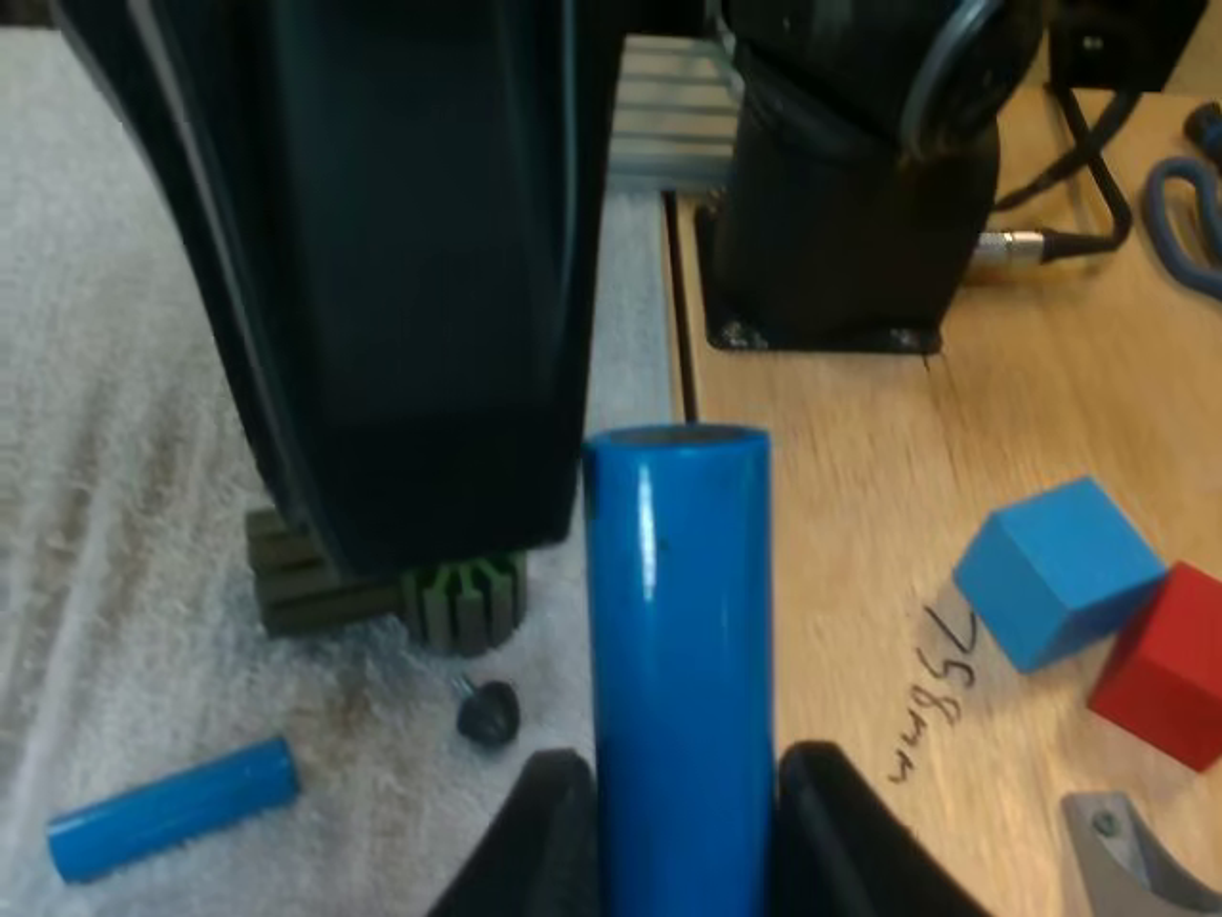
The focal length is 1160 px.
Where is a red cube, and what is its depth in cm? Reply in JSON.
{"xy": [1165, 671], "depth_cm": 35.3}
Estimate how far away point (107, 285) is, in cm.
44.1
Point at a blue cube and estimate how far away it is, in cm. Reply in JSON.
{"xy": [1060, 570], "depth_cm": 36.2}
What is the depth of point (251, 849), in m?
0.328
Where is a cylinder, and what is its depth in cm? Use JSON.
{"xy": [678, 650], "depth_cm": 9.1}
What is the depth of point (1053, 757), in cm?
36.7
